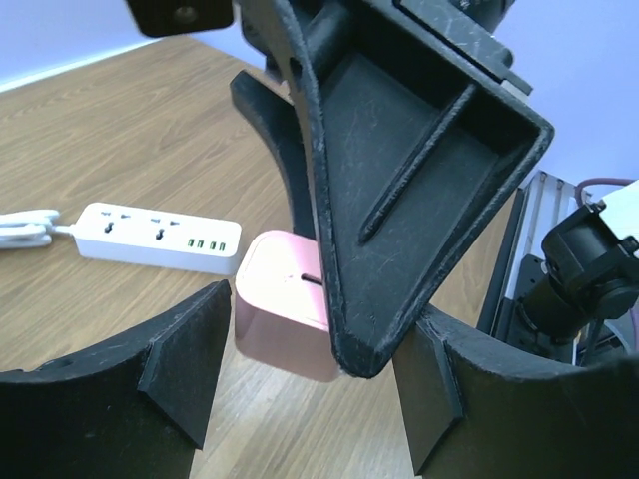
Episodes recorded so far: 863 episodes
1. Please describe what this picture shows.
Black gripper parts surround a pink block on a wooden table, with a white power strip behind it and more black equipment off to the right.
2. How far into the scene is the point at pixel (279, 318), counting from the camera? Round it. Write numbers in words.
ten centimetres
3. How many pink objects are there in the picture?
There is one pink object.
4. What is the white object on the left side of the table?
It is a power strip with its cord bundled at one end.
5. Depth reading at the white power strip at pixel (160, 235)? Round it. Write numbers in words.
thirty-nine centimetres
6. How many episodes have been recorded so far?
So far, 863 episodes have been recorded.
